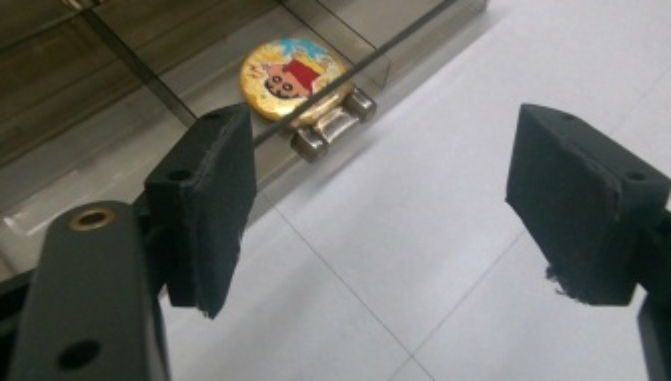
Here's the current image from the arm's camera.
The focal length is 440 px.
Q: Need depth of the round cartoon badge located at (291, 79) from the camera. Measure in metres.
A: around 0.176 m
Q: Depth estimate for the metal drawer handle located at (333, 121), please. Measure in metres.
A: around 0.156 m
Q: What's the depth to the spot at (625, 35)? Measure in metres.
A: around 0.208 m
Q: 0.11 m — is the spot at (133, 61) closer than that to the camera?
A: no
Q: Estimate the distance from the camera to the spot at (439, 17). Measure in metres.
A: around 0.170 m
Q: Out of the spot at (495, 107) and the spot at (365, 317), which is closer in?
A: the spot at (365, 317)
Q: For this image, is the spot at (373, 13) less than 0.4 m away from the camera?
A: yes
